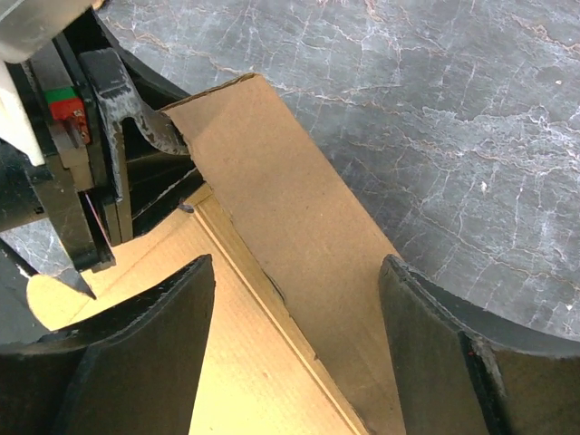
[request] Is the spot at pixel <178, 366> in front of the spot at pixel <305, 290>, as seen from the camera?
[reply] Yes
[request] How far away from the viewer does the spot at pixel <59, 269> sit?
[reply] 0.291 meters
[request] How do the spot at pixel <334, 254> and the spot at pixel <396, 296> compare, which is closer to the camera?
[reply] The spot at pixel <396, 296>
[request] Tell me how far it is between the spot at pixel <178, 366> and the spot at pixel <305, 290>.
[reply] 0.055 meters
